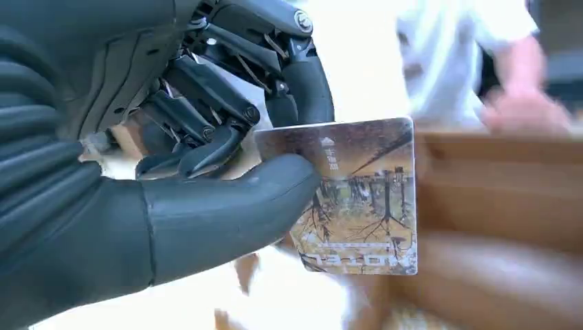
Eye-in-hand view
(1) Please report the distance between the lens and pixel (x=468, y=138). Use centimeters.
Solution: 18.1 centimeters.
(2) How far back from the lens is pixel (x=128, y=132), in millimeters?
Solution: 906 millimeters.
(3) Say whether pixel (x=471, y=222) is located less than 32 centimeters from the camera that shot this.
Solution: Yep.
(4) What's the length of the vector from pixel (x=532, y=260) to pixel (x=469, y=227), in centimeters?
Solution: 3.4 centimeters.
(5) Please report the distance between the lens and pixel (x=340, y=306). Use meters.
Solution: 0.187 meters.
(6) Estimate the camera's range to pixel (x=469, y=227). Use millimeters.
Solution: 180 millimeters.
